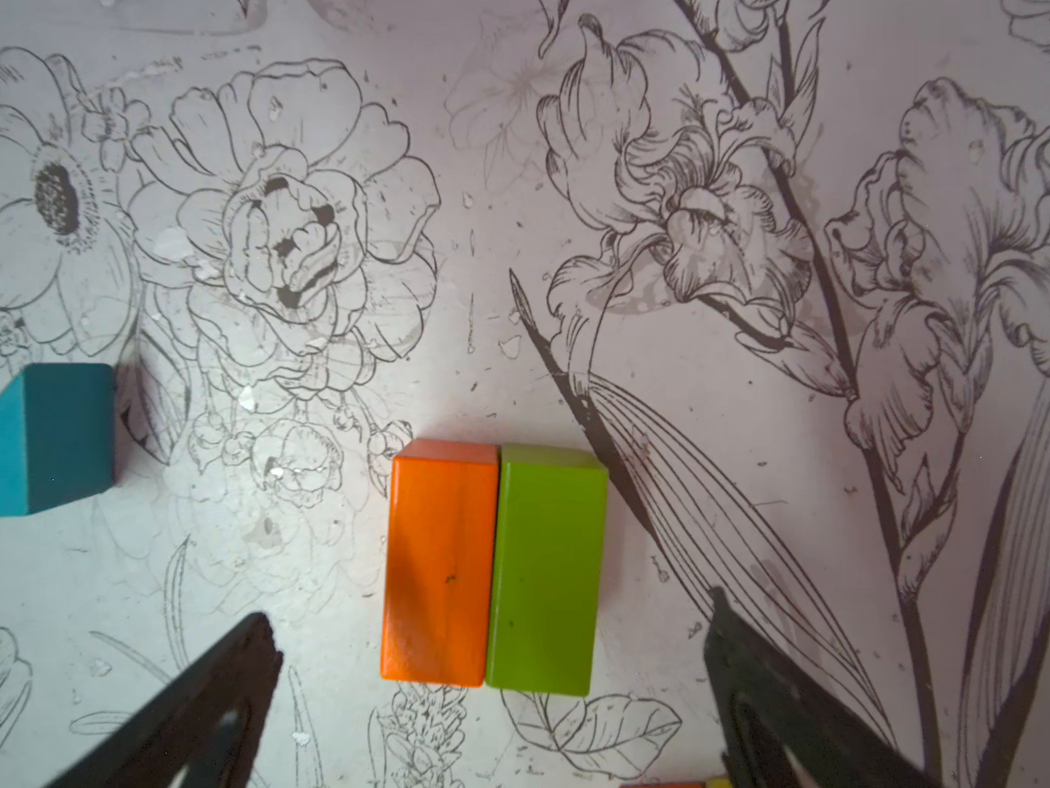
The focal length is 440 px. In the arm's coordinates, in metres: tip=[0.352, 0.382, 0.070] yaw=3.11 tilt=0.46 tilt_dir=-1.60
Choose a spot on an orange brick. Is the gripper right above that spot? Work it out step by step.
Orange brick: pixel (439, 557)
Where the gripper would land: (490, 579)
Offset right in the picture ≈ -0.014 m
Offset up in the picture ≈ 0.006 m
Picture right, in the arm's axes = (cos(yaw), sin(yaw)) = (cos(3.11), sin(3.11)) = (-1.000, 0.032)
Picture up, in the arm's axes = (-sin(yaw), cos(yaw)) = (-0.032, -1.000)
Move = offset right × picture right + offset up × picture up = -0.014 × (-1.000, 0.032) + 0.006 × (-0.032, -1.000) = (0.014, -0.006) m
Goal = tip + move = (0.352, 0.382) + (0.014, -0.006) = (0.366, 0.376) m
Distance to move = √(0.014² + (-0.006)²) = 0.015 m
Lined up (within 0.02 m)? 0.015 < 0.02, so yes
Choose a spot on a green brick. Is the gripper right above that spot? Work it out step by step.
Green brick: pixel (546, 568)
Where the gripper would land: (490, 579)
Offset right in the picture ≈ 0.016 m
Offset up in the picture ≈ 0.004 m
Picture right, in the arm's axes = (cos(yaw), sin(yaw)) = (cos(3.11), sin(3.11)) = (-1.000, 0.032)
Picture up, in the arm's axes = (-sin(yaw), cos(yaw)) = (-0.032, -1.000)
Move = offset right × picture right + offset up × picture up = 0.016 × (-1.000, 0.032) + 0.004 × (-0.032, -1.000) = (-0.016, -0.003) m
Goal = tip + move = (0.352, 0.382) + (-0.016, -0.003) = (0.336, 0.379) m
Distance to move = √((-0.016)² + (-0.003)²) = 0.016 m
Lined up (within 0.02 m)? 0.016 < 0.02, so yes
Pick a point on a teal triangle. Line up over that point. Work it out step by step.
Teal triangle: pixel (18, 444)
Where the gripper would land: (490, 579)
Offset right in the picture ≈ -0.134 m
Offset up in the picture ≈ 0.034 m
Picture right, in the arm's axes = (cos(yaw), sin(yaw)) = (cos(3.11), sin(3.11)) = (-1.000, 0.032)
Picture up, in the arm's axes = (-sin(yaw), cos(yaw)) = (-0.032, -1.000)
Move = offset right × picture right + offset up × picture up = -0.134 × (-1.000, 0.032) + 0.034 × (-0.032, -1.000) = (0.133, -0.038) m
Goal = tip + move = (0.352, 0.382) + (0.133, -0.038) = (0.485, 0.344) m
Distance to move = √(0.133² + (-0.038)²) = 0.138 m
Already lined up (within 0.02 m)? 0.138 ≥ 0.02, so no
